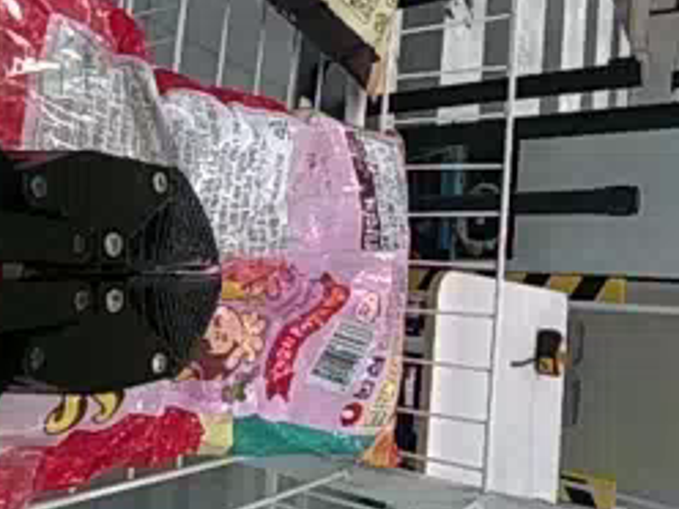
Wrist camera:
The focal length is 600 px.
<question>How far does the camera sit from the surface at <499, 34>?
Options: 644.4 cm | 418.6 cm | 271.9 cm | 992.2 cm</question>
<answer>271.9 cm</answer>
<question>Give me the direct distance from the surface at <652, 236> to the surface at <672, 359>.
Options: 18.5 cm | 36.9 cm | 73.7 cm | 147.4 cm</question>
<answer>36.9 cm</answer>
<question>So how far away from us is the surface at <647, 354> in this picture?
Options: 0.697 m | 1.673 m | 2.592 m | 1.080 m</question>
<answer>1.673 m</answer>
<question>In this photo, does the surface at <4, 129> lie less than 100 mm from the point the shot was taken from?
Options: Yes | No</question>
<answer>No</answer>
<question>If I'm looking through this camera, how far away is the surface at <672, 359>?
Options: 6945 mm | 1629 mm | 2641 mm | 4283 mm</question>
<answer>1629 mm</answer>
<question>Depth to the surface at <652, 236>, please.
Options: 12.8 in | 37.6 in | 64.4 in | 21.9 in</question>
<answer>64.4 in</answer>
